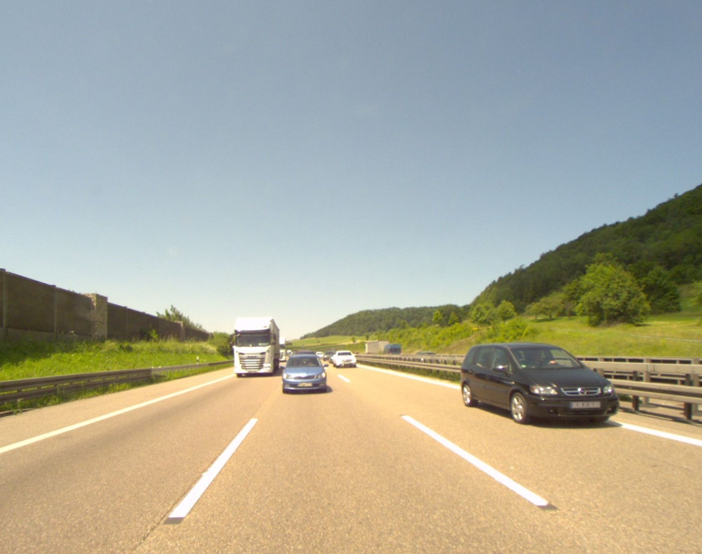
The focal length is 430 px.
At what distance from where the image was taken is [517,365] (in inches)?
461

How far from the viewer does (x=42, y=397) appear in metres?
12.6

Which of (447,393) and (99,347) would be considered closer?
(447,393)

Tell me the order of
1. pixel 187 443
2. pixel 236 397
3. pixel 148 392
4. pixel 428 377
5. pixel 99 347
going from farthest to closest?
pixel 99 347 > pixel 428 377 > pixel 148 392 > pixel 236 397 > pixel 187 443

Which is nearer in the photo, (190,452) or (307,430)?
(190,452)

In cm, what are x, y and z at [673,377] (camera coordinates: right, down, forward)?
(635, 208, 916)

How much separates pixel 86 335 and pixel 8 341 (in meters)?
10.1

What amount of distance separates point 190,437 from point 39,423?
5.06m

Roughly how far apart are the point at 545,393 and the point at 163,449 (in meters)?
7.27

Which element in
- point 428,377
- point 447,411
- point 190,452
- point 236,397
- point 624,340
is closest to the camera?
point 190,452

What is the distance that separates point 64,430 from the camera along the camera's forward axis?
8771 millimetres

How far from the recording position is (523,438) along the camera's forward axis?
7.89 meters

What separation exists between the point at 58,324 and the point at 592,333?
54143 mm

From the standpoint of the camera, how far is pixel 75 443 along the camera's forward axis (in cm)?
746

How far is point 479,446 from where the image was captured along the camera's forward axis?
7.15 m

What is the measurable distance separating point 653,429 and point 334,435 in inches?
239

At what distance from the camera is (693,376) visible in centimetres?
875

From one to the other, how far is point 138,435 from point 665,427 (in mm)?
10711

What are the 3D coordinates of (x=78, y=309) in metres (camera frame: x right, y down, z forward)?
(-18.17, 2.08, 27.14)

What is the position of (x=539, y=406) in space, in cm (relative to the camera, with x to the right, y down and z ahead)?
(355, 251, 839)

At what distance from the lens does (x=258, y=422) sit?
972cm

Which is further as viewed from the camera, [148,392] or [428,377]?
[428,377]

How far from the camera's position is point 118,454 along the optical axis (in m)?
6.61
